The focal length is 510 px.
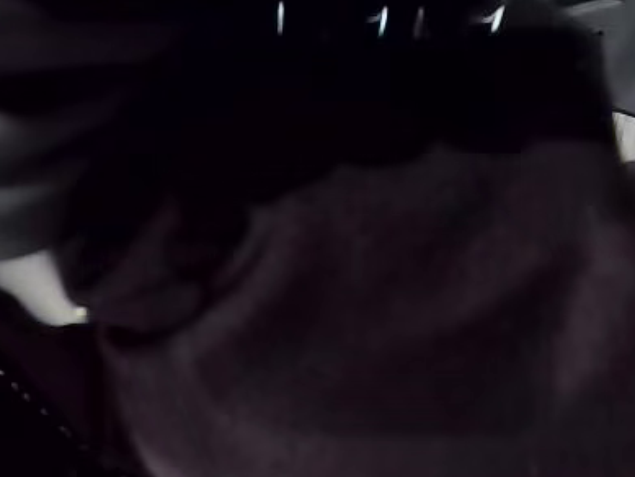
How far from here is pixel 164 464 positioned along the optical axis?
84mm

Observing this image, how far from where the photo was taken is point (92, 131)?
0.073m

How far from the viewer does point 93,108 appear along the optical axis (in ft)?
0.232

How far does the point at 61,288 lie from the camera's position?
85mm

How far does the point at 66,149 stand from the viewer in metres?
0.073

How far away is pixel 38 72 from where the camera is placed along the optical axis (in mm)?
64

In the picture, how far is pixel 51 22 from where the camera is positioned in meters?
0.061

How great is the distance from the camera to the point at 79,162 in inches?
3.00
